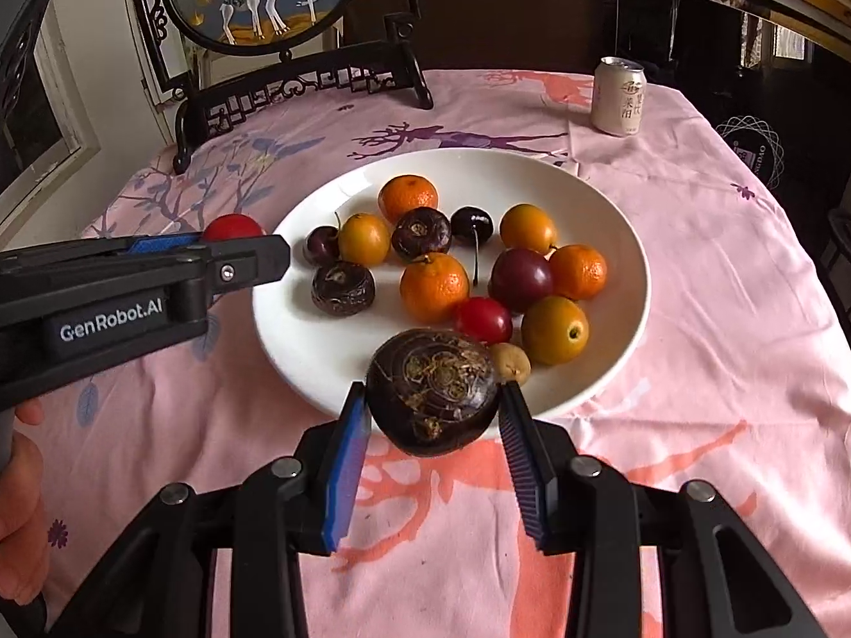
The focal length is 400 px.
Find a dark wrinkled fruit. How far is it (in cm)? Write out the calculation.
Location: (430, 385)
Endpoints: (366, 392), (497, 392)
Size in pixels = 497 - 366 = 131 px
Actual size ≈ 3.9 cm
Distance = focal length × actual size / size in pixels = 400 × 3.9 / 131 = 11.9 cm
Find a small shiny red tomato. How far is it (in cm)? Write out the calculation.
Location: (480, 318)
Endpoints: (458, 308), (512, 331)
Size in pixels = √((512 - 458)² + (331 - 308)²) = 59 px
Actual size ≈ 3.2 cm
Distance = focal length × actual size / size in pixels = 400 × 3.2 / 59 = 21.7 cm
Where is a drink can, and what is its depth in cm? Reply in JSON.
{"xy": [619, 81], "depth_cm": 37.0}
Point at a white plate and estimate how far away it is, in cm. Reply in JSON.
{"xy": [320, 353], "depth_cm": 22.6}
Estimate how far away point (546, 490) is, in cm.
7.3
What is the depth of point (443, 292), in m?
0.221
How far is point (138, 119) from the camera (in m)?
1.046
